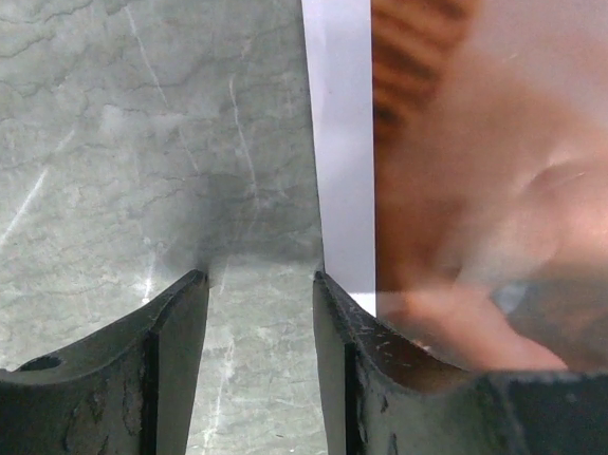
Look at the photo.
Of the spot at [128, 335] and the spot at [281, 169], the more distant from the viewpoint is the spot at [281, 169].
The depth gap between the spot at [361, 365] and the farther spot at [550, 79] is 3.9 centimetres.
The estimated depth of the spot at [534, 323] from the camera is 15.9 centimetres.
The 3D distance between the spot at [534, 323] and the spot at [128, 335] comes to 13.4 centimetres.
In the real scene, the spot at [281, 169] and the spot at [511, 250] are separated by 7.6 centimetres, point to point.
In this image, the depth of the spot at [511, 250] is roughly 14.5 centimetres.
